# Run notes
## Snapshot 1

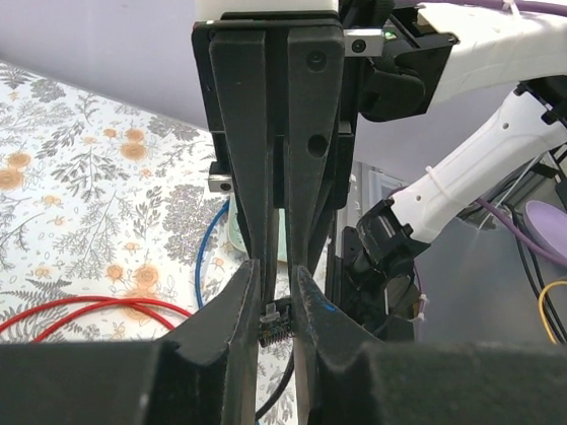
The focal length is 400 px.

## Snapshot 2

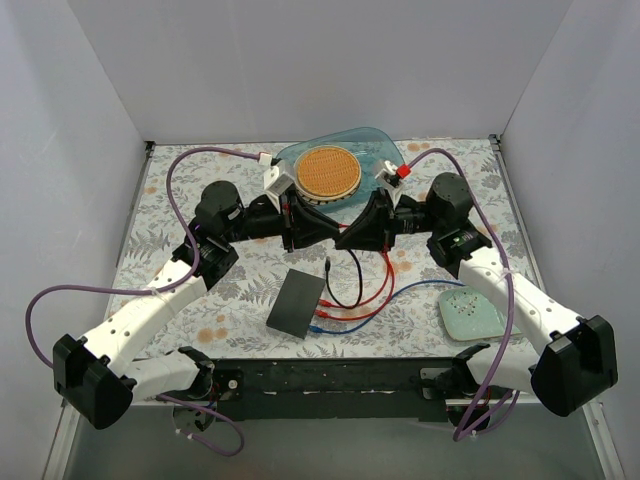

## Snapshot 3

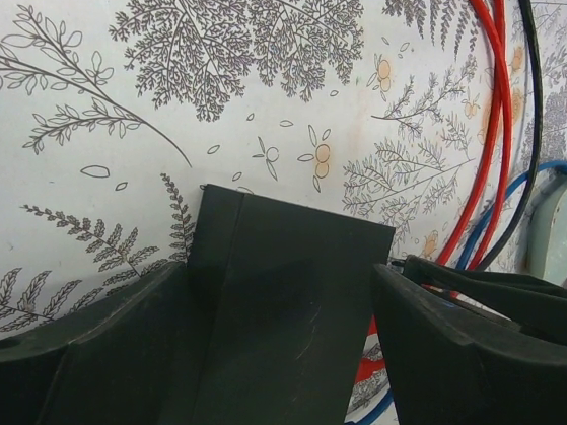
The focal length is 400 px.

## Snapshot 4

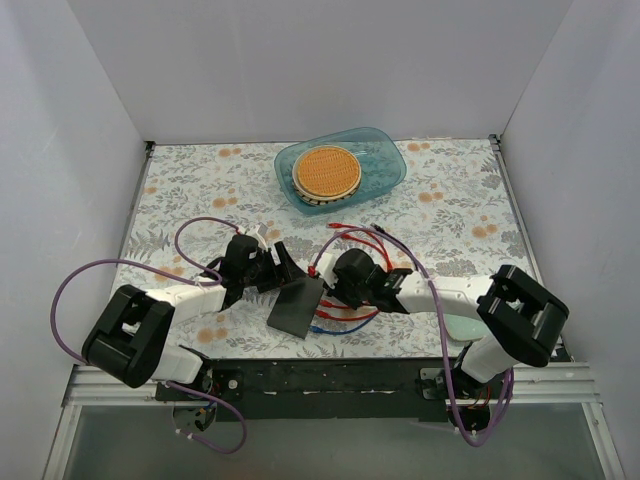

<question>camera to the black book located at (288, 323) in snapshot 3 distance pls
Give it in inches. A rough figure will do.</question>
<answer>About 6 inches.</answer>
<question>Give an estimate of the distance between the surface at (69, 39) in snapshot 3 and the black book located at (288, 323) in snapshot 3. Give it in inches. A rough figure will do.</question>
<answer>About 5 inches.</answer>
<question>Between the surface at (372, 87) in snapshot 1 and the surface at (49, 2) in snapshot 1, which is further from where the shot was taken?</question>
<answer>The surface at (49, 2) in snapshot 1.</answer>
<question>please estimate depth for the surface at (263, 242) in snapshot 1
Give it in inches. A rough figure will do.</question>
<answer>About 7 inches.</answer>
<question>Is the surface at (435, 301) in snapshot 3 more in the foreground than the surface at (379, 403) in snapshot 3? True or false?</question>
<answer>True.</answer>
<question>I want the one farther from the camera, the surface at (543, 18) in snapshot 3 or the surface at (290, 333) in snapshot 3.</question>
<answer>The surface at (543, 18) in snapshot 3.</answer>
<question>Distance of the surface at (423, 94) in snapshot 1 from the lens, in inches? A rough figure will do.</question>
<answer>About 11 inches.</answer>
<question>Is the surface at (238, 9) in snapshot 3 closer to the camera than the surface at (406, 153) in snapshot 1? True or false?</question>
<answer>True.</answer>
